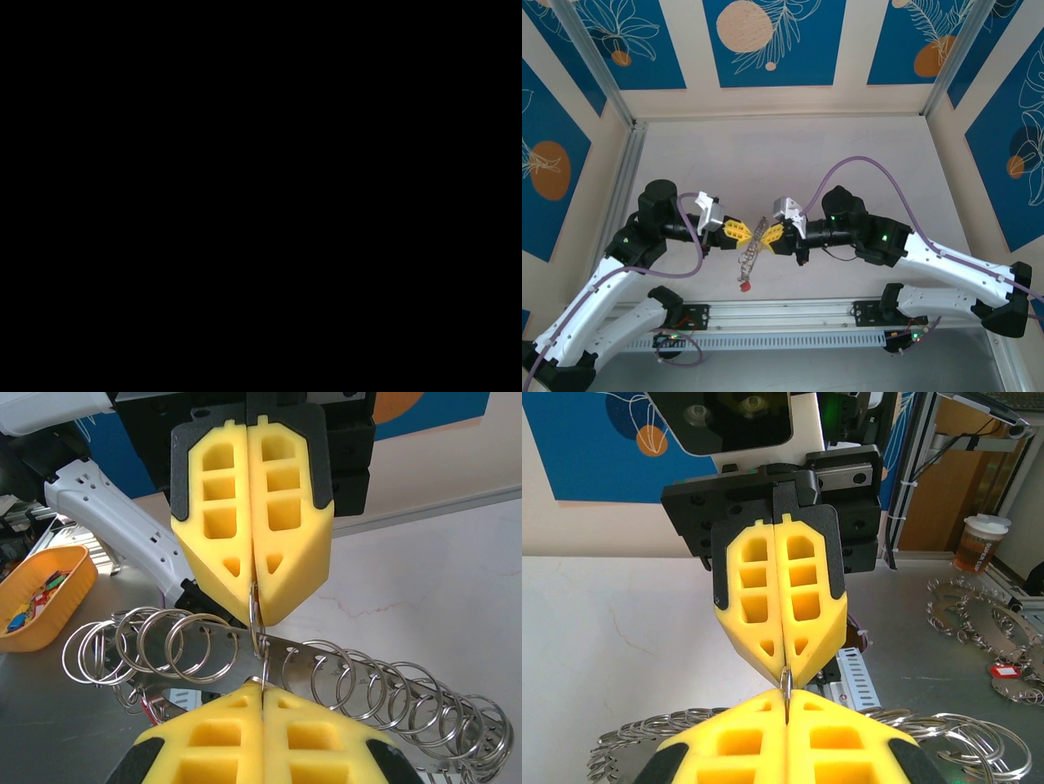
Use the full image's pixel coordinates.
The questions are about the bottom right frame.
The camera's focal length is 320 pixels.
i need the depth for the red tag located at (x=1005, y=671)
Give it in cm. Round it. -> 53 cm
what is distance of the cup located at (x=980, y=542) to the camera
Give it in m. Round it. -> 0.76 m
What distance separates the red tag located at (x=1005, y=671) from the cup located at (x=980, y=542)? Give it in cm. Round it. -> 35 cm
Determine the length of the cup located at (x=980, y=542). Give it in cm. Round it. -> 14 cm
